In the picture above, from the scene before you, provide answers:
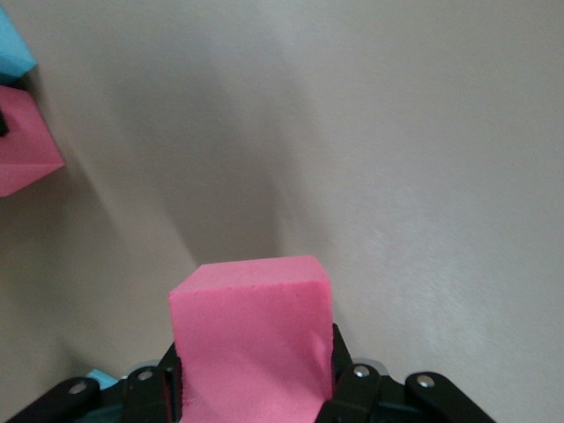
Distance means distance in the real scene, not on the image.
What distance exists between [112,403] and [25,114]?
0.744 ft

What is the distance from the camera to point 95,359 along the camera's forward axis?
277 millimetres

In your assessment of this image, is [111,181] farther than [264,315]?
Yes

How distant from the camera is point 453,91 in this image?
0.223m

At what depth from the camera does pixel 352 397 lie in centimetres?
9.7

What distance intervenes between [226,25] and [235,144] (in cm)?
8.1

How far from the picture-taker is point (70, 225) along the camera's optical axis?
264 mm

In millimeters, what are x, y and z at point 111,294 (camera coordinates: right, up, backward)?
(-136, -65, -268)

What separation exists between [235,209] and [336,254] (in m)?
0.080

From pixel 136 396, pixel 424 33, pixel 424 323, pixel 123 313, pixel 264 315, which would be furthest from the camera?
pixel 123 313

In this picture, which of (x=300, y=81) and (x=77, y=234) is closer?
(x=300, y=81)

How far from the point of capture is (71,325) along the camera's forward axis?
27.5 centimetres

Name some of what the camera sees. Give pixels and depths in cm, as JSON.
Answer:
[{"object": "pink block", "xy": [251, 335], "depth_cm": 12.2}]

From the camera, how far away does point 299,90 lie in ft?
0.767

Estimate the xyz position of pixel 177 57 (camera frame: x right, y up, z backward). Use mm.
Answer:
(-75, 110, -239)

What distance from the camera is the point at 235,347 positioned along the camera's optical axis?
0.122m

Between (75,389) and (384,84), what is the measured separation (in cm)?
22.9

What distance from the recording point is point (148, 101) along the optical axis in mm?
246
